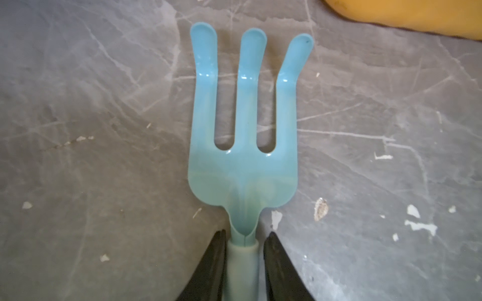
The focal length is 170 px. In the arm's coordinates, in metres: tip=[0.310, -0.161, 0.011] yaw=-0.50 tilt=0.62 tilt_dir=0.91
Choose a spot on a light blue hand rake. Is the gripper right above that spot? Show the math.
Light blue hand rake: pixel (241, 179)
Spot straight below the gripper: (242, 240)
Error right in the image ≈ 0.000 m
Error up in the image ≈ 0.033 m
Image right, in the arm's axes = (cos(yaw), sin(yaw)) = (cos(-0.50), sin(-0.50)) = (0.878, -0.479)
Image up, in the arm's axes = (-sin(yaw), cos(yaw)) = (0.479, 0.878)
Move = error right · image right + error up · image up = 0.000 · (0.878, -0.479) + 0.033 · (0.479, 0.878) = (0.016, 0.029) m
Target = tip + move = (0.310, -0.161) + (0.016, 0.029) = (0.326, -0.132) m
Length of the move = √(0.016² + 0.029²) = 0.033 m
Lined up (within 0.02 m)? 0.033 ≥ 0.02, so no
